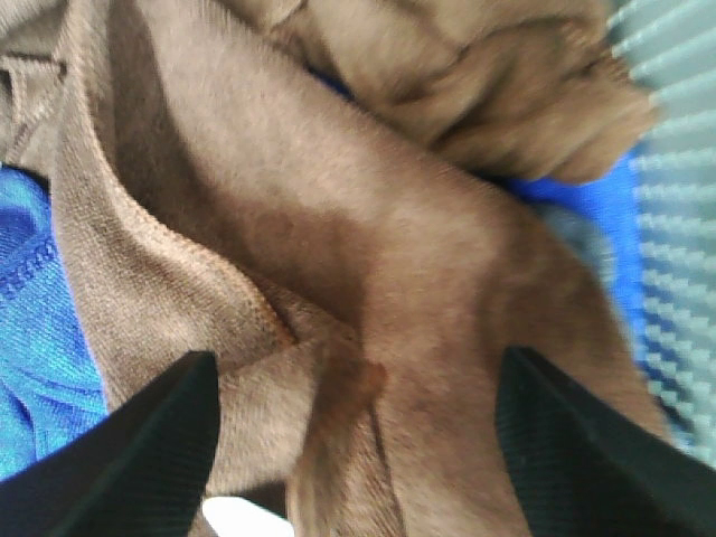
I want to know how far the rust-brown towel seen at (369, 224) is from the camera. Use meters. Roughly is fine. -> That's 0.17 meters.
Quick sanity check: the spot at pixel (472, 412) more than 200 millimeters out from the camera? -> No.
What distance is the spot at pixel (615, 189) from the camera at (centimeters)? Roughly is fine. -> It's roughly 20 centimeters from the lens.
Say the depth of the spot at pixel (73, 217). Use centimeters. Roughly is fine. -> The camera is 16 centimeters from the spot at pixel (73, 217).
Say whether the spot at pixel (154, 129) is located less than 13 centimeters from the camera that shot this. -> No.
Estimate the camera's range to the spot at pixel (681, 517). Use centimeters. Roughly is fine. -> That's 6 centimeters.
